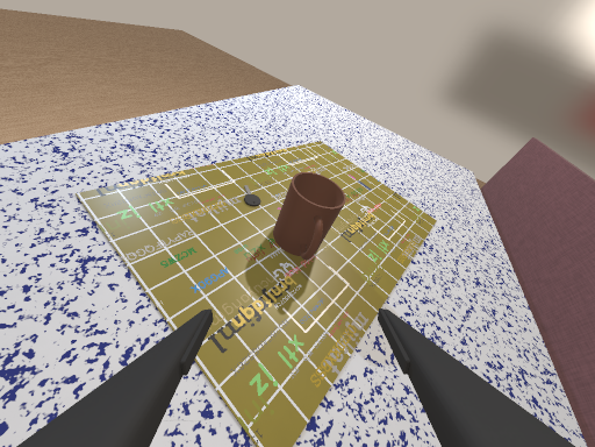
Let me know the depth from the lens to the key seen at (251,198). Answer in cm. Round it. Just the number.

42

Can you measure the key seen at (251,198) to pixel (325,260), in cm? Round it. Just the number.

16

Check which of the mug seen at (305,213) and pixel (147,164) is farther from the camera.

pixel (147,164)

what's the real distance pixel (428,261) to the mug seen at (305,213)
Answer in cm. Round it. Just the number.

30

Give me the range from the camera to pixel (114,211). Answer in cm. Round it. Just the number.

31

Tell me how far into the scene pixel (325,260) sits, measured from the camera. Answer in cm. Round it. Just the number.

37

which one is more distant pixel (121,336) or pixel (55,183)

pixel (55,183)

